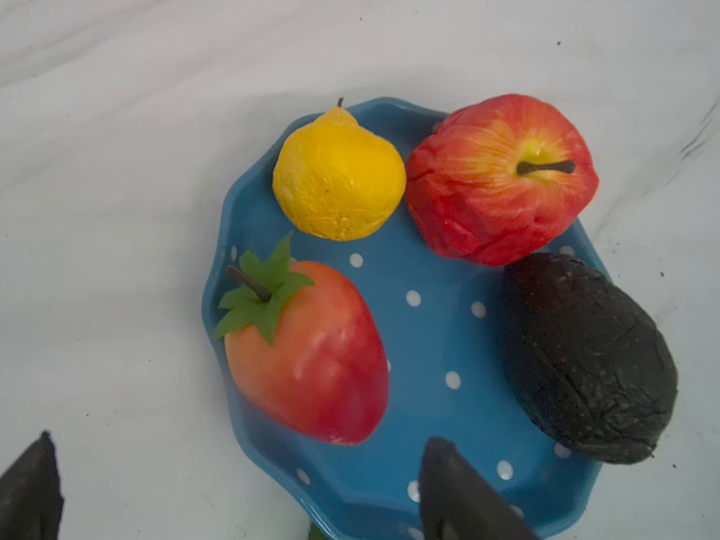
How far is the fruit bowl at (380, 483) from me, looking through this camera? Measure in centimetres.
23.0 centimetres
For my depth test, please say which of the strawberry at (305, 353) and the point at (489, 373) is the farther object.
the point at (489, 373)
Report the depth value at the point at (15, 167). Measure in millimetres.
208 millimetres
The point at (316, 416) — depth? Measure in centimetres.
18.6 centimetres
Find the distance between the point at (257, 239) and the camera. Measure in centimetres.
23.1 centimetres
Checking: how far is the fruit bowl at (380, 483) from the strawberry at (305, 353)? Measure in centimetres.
8.0 centimetres
